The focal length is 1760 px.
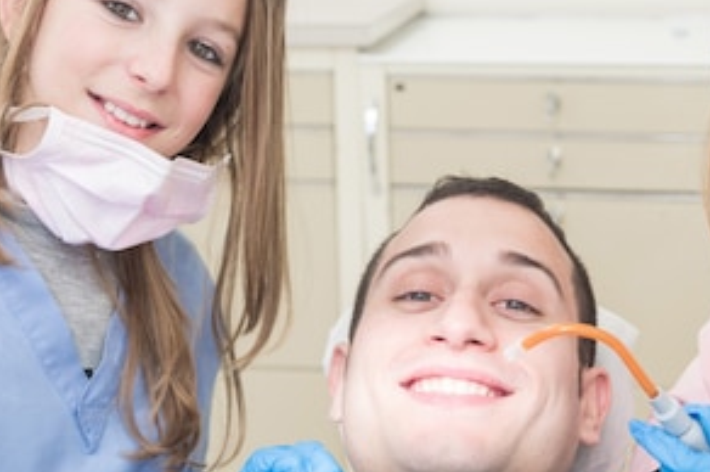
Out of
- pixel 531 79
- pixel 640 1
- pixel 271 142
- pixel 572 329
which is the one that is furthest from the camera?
pixel 640 1

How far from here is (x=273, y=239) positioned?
1913 millimetres

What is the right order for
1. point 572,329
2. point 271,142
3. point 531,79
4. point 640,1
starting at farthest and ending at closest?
point 640,1 > point 531,79 > point 271,142 > point 572,329

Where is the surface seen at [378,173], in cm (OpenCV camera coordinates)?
(4, -11, 323)

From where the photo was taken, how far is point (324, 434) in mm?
3356

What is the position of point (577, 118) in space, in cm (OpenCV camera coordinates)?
(40, -21, 318)

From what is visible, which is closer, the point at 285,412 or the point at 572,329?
the point at 572,329

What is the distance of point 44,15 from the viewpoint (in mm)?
1773

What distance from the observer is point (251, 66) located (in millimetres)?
1843

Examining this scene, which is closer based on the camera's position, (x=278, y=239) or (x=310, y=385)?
(x=278, y=239)

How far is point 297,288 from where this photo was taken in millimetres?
3308

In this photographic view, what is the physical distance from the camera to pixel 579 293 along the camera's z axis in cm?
173

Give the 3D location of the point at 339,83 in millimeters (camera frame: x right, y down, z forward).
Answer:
(-28, -276, 3212)

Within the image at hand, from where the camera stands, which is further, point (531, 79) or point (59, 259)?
point (531, 79)

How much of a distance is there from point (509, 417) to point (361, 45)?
1.72 meters

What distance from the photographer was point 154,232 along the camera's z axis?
176cm

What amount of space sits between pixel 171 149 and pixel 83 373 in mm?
248

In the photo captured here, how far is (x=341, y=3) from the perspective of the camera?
11.5ft

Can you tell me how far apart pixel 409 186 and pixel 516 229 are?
5.04 ft

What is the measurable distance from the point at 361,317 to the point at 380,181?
1521 mm

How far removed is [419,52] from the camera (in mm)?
3282

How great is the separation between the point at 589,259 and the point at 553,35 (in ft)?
1.76

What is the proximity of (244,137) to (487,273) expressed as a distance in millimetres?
356
